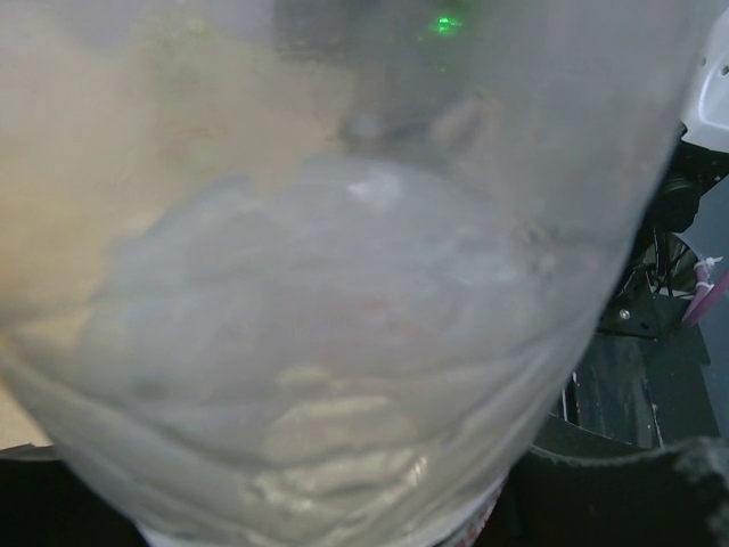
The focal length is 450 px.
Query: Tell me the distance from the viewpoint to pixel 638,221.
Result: around 36.0 cm
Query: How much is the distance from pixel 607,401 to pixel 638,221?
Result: around 14.8 cm
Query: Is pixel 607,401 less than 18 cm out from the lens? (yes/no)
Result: no
